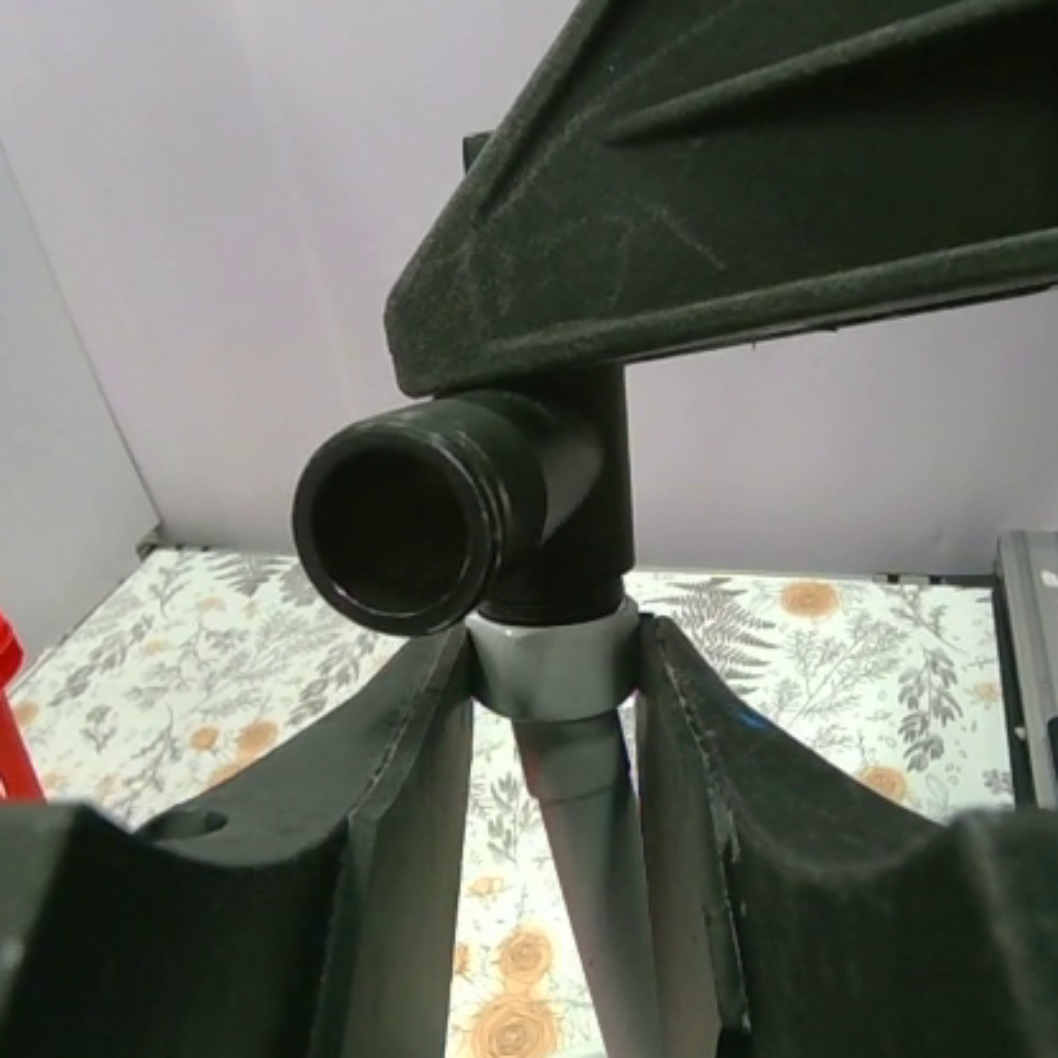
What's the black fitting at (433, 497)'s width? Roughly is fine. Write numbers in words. Two centimetres
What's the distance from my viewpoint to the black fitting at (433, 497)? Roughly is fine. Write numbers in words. Nine centimetres
